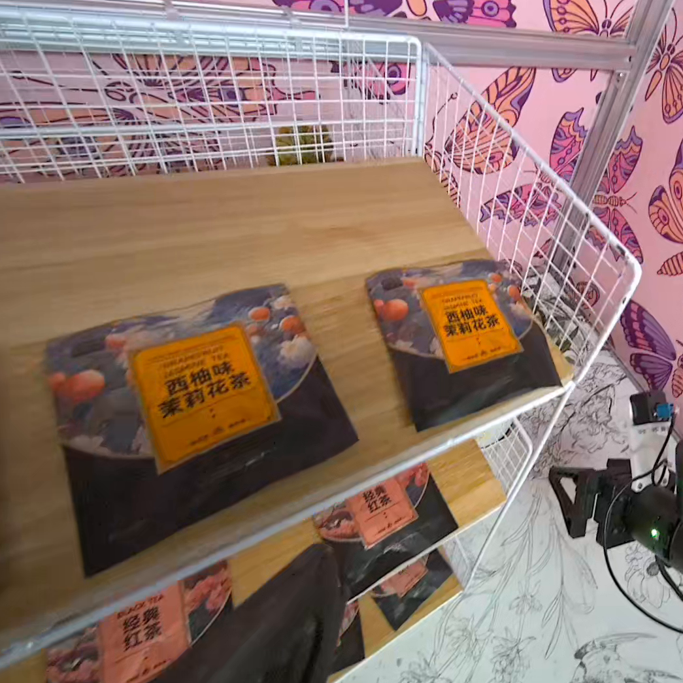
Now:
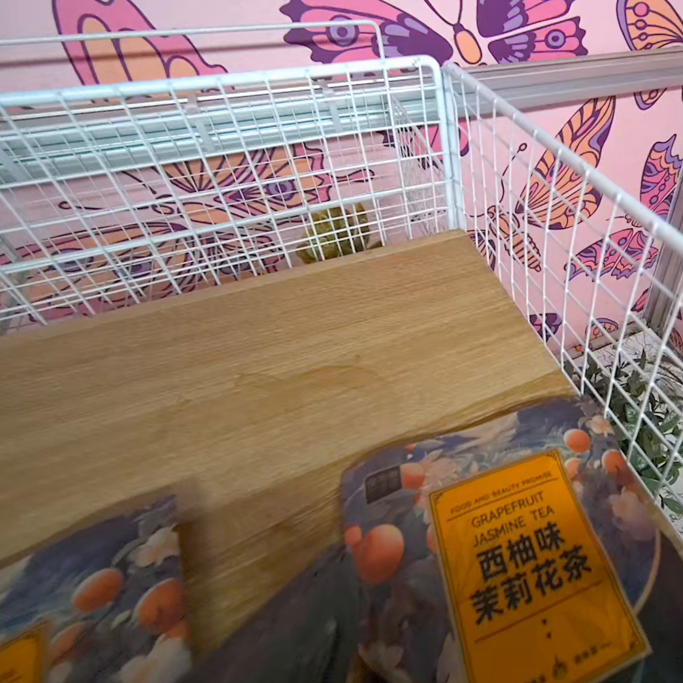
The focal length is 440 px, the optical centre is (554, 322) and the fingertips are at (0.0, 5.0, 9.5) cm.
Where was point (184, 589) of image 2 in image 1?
[299, 319]
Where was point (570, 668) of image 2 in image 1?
[488, 353]
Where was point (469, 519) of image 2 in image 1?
[441, 299]
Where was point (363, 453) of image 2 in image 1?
[376, 272]
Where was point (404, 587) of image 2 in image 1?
[410, 322]
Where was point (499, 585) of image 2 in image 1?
[456, 325]
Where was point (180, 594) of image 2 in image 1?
[299, 321]
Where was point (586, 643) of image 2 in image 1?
[495, 346]
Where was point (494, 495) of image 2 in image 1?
[453, 292]
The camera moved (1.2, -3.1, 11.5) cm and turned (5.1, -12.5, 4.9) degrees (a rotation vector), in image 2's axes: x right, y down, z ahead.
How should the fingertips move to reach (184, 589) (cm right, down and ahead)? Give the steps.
Match in image 1: (299, 319)
Lens distortion: small
Without the rotation = (299, 319) rotated by (-5.1, 12.5, -4.9) degrees = (416, 373)
Shift in x = 416 - 184 = 232 px
Pixels from centre = 416 - 554 = -138 px
Depth = (focal length * move right - pixels from centre * move ahead) / shift = (440 * 1.2 - (-138) * 11.5) / 232 = (528 - (-1587)) / 232 = 2115 / 232 = 9.1 cm
Right of the camera ≈ -7.7 cm
Down from the camera ≈ 5.2 cm
From the fingertips = (right, down, depth) - fingertips = (-7.7, 5.2, 9.1) - (0.0, 5.0, 9.5) = (-7.7, 0.2, -0.4) cm
Would closing now pinch that exact spot? no
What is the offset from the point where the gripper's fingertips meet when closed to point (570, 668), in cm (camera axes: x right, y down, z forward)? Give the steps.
Match in image 1: (488, 353)
Lens distortion: small
Without the rotation = (488, 353) rotated by (-5.1, 12.5, -4.9) degrees = (589, 394)
Shift in y = 394 - 668 = -274 px
Pixels from centre = 394 - 322 = 72 px
Depth = (focal length * move down - pixels from centre * move ahead) / shift = (440 * (-3.1) - 72 * 11.5) / (-274) = (-1364 - 828) / (-274) = -2192 / (-274) = 8.0 cm
Right of the camera ≈ 0.3 cm
Down from the camera ≈ 5.9 cm
From the fingertips = (right, down, depth) - fingertips = (0.3, 5.9, 8.0) - (0.0, 5.0, 9.5) = (0.3, 0.9, -1.5) cm
Would closing now pinch that exact spot? yes
